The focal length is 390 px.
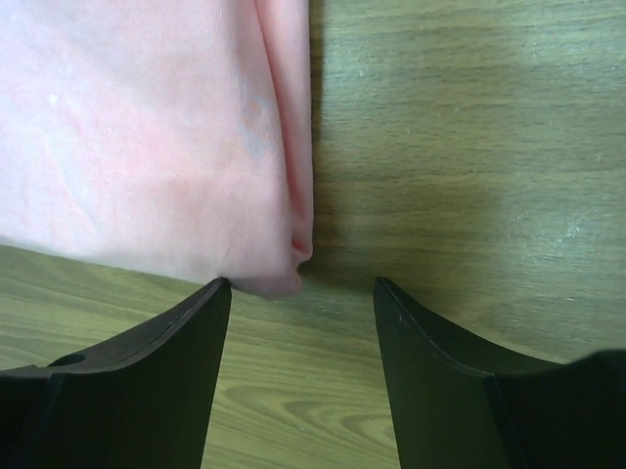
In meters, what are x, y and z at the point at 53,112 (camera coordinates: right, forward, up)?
(-0.104, 0.151, 0.049)

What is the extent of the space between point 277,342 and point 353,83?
0.387 feet

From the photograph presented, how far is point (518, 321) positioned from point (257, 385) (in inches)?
4.97

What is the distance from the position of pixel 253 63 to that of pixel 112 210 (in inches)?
3.19

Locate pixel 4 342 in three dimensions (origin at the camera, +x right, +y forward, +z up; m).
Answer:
(-0.213, 0.260, -0.072)

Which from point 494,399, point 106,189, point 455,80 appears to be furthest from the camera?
point 106,189

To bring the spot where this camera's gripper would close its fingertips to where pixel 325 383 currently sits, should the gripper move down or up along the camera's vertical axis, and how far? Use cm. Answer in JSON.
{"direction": "down", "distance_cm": 5.0}

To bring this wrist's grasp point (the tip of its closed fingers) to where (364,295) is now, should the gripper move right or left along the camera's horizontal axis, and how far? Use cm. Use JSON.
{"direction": "right", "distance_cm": 2.6}

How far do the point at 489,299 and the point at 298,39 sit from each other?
11.3 centimetres

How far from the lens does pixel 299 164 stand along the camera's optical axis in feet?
0.443

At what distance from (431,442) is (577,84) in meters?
0.105

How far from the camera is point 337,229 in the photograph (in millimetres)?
150

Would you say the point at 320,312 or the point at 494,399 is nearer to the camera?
the point at 494,399

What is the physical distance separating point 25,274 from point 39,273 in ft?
0.041

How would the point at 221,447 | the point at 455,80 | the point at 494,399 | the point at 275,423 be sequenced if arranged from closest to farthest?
1. the point at 494,399
2. the point at 455,80
3. the point at 275,423
4. the point at 221,447

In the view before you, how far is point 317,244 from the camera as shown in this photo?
0.155m

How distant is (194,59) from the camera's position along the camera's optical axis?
0.121 m

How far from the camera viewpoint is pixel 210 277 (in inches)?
5.83

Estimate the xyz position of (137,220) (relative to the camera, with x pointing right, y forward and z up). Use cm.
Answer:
(-6.8, 14.6, 0.6)

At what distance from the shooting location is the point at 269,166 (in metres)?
0.126

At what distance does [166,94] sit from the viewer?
13.0 centimetres

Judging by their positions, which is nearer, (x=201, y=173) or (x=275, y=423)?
(x=201, y=173)

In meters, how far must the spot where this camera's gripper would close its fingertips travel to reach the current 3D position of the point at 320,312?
0.023

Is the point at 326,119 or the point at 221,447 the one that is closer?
the point at 326,119

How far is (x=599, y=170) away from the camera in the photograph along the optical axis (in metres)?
0.115

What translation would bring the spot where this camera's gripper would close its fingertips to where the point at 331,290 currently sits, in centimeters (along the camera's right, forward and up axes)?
(1.2, 1.2, -0.3)

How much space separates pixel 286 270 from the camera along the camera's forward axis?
13.6 cm
